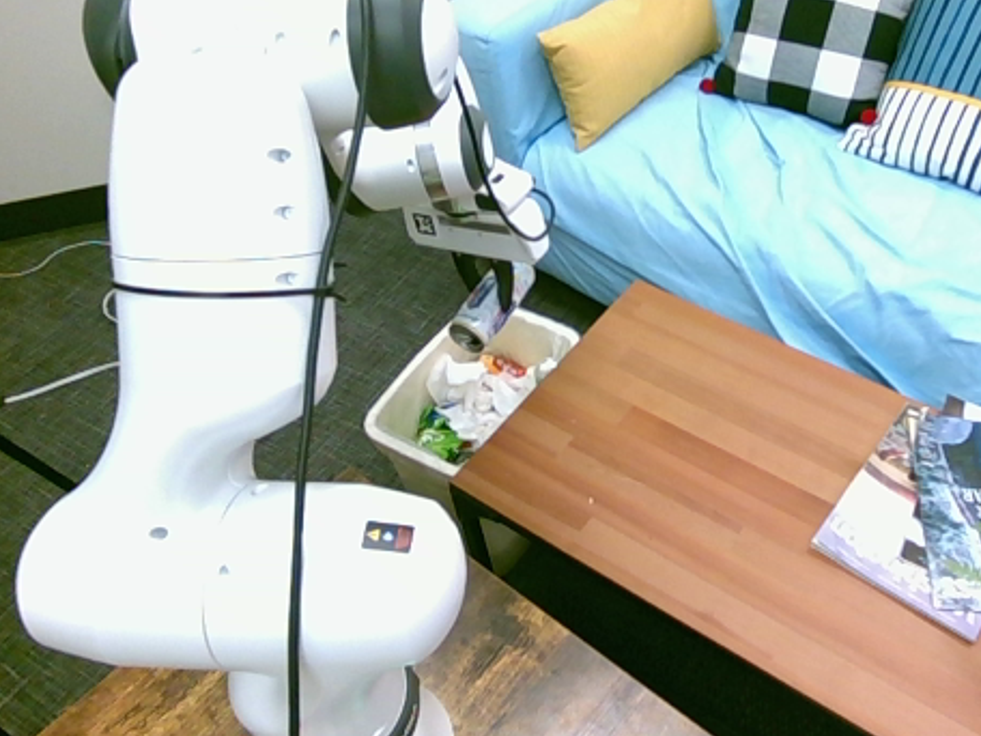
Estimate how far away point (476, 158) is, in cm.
89.9
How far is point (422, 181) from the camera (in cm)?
90.0
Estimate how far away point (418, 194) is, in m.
0.91
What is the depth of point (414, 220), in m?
1.11
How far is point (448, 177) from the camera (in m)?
0.90
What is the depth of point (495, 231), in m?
1.05
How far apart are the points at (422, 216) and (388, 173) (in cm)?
21.3
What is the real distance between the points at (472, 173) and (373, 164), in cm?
10.0
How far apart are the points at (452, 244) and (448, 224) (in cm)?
2.9
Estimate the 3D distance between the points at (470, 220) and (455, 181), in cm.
15.9
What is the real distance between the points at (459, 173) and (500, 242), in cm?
17.0
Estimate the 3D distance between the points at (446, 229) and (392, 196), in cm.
18.7
